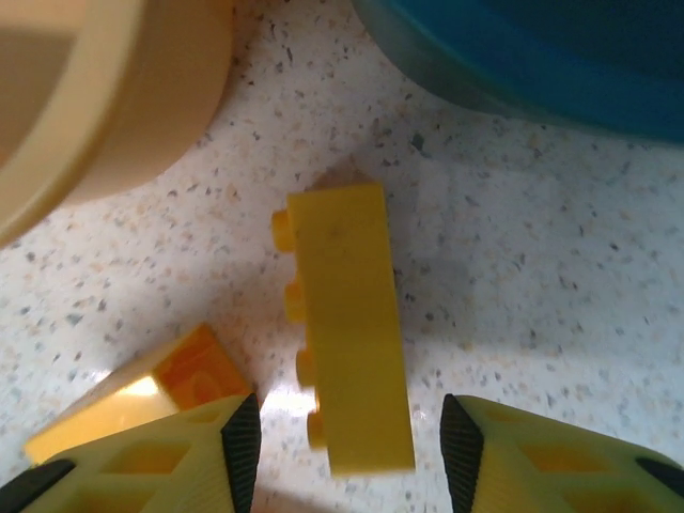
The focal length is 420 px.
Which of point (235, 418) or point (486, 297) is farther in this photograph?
point (486, 297)

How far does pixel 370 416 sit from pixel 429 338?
0.118 ft

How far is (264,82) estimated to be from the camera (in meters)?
0.11

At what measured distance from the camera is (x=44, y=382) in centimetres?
12.7

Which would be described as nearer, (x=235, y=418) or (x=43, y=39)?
(x=235, y=418)

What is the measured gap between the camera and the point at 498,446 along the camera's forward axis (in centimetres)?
6.6

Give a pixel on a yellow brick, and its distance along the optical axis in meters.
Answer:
(347, 321), 0.085 meters

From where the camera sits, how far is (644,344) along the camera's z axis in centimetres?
11.6

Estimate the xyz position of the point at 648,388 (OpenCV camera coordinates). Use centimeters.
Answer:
(8.7, 3.7, 11.8)

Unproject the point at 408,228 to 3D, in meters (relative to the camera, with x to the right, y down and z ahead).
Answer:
(0.017, -0.009, 0.113)

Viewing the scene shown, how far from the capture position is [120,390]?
92mm

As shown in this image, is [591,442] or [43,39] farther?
[43,39]

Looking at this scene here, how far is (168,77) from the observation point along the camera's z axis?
0.208 ft

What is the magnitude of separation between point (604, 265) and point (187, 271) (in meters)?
0.12

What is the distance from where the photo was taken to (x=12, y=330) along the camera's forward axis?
4.88 inches

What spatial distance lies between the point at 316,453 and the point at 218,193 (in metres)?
0.08

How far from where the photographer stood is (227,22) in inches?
3.59

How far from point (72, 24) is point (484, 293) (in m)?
0.13
